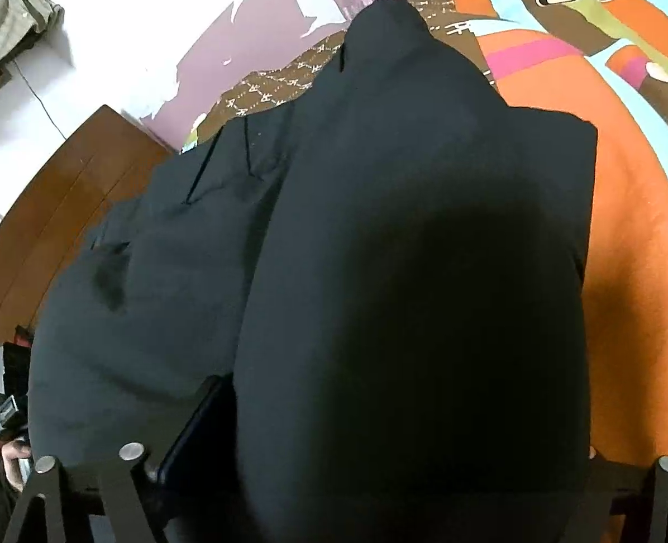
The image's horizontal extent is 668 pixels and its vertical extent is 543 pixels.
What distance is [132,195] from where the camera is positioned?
1145 millimetres

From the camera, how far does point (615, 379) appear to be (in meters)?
0.08

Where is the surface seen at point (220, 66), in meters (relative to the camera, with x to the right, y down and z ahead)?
(-0.411, -0.729, 1.013)

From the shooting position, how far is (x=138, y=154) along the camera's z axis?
1193 mm

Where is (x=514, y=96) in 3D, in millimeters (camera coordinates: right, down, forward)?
(112, -113, 175)

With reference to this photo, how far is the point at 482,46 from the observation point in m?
0.22

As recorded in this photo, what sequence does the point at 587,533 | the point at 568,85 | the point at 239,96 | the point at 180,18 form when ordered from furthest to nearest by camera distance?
the point at 180,18
the point at 239,96
the point at 568,85
the point at 587,533

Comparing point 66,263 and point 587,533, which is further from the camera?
point 66,263

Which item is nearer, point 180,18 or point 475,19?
point 475,19

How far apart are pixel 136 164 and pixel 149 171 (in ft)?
0.22

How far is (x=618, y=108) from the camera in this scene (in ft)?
0.40

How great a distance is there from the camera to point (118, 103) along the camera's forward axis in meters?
1.17

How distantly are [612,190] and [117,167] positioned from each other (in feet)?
4.75

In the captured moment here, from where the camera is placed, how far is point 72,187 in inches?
37.63

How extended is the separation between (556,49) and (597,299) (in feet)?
0.65

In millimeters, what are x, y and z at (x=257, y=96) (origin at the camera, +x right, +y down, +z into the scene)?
(-189, -421, 738)

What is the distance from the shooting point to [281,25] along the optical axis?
2.831 ft

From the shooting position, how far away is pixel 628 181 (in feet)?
0.35

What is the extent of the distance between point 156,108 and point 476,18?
1.37m

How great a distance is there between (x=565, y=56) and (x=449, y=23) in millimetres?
148

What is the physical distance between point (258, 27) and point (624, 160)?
1124 mm

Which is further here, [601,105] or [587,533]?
[601,105]

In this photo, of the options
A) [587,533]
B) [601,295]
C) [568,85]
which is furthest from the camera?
[568,85]
